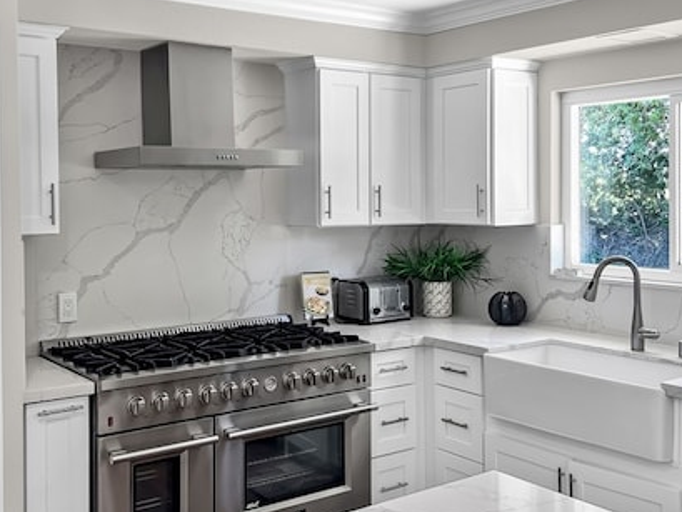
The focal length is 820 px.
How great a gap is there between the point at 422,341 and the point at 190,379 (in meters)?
1.20

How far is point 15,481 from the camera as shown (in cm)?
266

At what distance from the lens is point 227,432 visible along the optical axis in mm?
3191

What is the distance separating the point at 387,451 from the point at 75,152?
1.92 metres

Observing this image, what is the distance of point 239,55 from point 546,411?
2.07 metres

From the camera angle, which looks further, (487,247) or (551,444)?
(487,247)

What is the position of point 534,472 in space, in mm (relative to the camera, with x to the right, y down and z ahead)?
(785, 882, 3407)

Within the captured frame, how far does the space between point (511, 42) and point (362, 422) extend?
186 cm

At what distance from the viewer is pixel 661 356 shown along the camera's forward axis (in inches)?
134

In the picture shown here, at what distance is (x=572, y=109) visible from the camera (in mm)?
4092

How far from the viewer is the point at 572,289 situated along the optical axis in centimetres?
404

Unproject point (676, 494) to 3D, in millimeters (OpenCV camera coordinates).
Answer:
(1153, 821, 2906)

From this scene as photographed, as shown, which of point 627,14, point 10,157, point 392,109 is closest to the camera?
point 10,157

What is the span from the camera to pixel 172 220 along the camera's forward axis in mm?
3789

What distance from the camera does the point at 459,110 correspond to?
13.4 ft

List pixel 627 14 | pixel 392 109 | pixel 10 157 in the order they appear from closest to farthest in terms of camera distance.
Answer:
pixel 10 157, pixel 627 14, pixel 392 109

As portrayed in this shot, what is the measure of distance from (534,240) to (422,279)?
0.63 meters

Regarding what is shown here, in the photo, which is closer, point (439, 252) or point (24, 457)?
point (24, 457)

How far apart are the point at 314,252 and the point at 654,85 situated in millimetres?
1806

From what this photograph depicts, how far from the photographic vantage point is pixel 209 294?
393cm

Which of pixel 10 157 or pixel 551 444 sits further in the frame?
pixel 551 444

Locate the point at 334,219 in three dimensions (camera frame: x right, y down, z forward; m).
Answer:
(-0.03, -0.18, 3.98)

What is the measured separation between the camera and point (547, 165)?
13.5 ft
